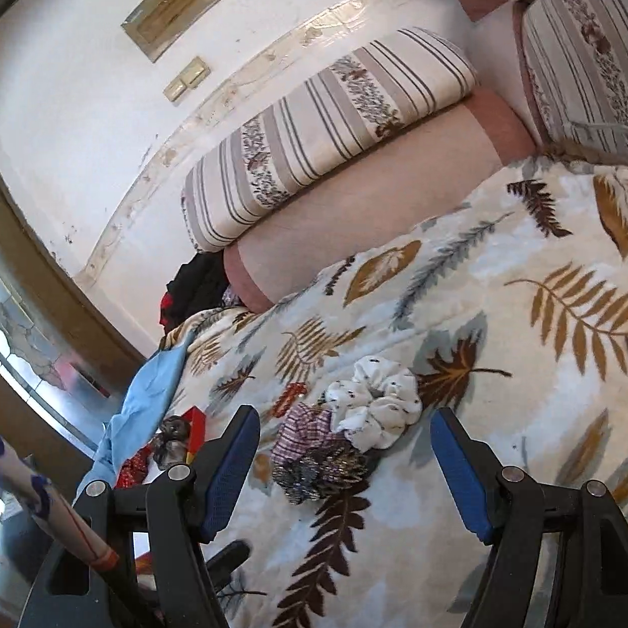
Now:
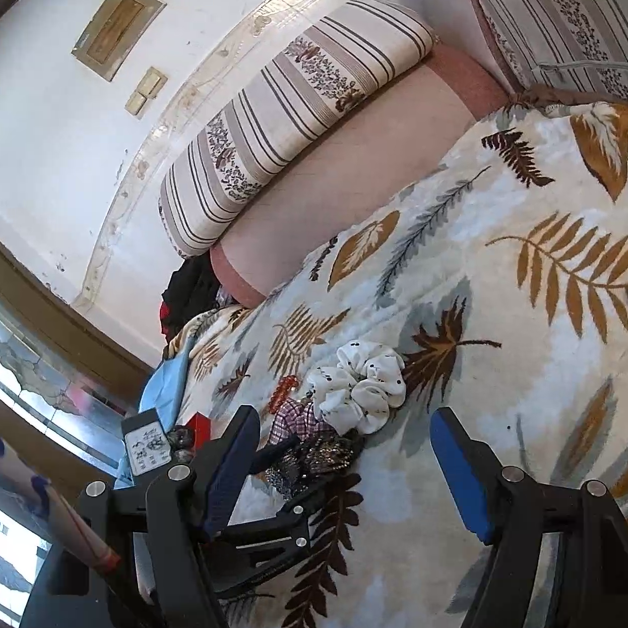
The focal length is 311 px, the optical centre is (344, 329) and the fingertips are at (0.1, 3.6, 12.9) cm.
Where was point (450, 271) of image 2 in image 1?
[468, 304]
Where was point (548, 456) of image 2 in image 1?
[548, 471]
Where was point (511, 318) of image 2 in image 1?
[522, 352]
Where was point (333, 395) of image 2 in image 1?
[355, 412]
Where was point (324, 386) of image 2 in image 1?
[346, 402]
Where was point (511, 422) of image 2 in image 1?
[517, 442]
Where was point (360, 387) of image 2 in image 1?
[380, 404]
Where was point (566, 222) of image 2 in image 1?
[579, 272]
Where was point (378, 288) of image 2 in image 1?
[396, 310]
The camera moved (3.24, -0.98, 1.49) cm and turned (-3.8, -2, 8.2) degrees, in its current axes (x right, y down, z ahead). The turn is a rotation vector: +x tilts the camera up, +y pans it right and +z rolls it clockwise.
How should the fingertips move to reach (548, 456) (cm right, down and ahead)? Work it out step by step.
In image 1: (548, 471)
Lens distortion: too large to triangulate
Depth ≈ 13.9 cm
Right of the camera ≈ 11.7 cm
Down from the camera ≈ 7.3 cm
Offset = (right, down, depth) - fingertips = (11.7, 7.3, 13.9) - (0.1, 3.6, 12.9) = (11.6, 3.7, 1.0) cm
Between the fingers? no
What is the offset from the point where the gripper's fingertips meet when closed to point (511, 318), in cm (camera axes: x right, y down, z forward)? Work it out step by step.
In image 1: (522, 352)
Lens distortion: too large to triangulate
Depth ≈ 21.5 cm
Right of the camera ≈ 12.9 cm
Down from the camera ≈ -0.9 cm
Offset = (right, down, depth) - fingertips = (12.9, -0.9, 21.5) - (0.1, 3.6, 12.9) = (12.8, -4.5, 8.6) cm
Between the fingers? no
